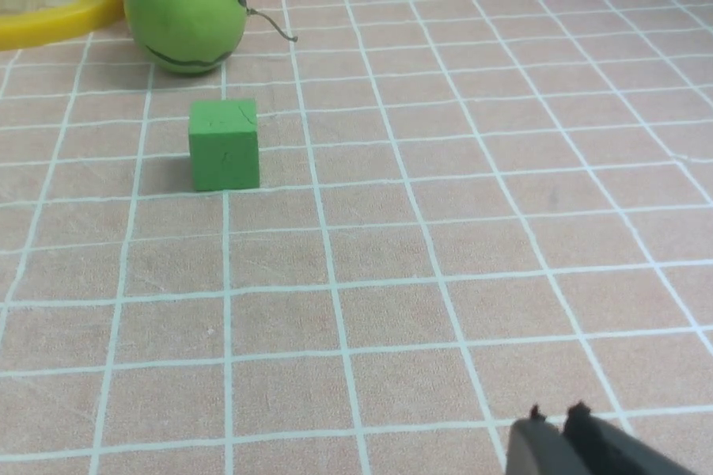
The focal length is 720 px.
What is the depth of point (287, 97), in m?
0.464
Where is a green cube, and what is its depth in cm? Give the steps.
Location: (224, 144)
Endpoints: (221, 101), (226, 189)
Span in the image = √((226 − 221)² + (189 − 101)²) = 88 px
Actual span ≈ 4.6 cm
Depth = focal length × actual span ÷ span in the image = 720 × 4.6 ÷ 88 = 37.6 cm
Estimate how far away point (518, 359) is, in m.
0.293
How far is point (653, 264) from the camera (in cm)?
33.2
